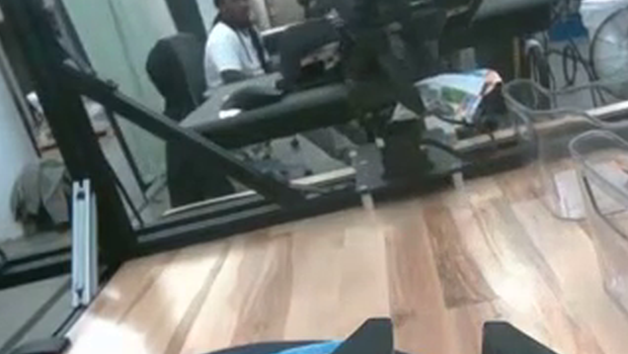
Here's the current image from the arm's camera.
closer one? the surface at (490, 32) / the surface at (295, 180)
The surface at (295, 180)
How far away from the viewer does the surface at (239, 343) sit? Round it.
Around 52 centimetres
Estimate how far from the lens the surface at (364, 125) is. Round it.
Around 76 centimetres
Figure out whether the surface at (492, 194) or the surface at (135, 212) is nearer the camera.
The surface at (492, 194)
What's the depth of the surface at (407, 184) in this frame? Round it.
Around 74 centimetres
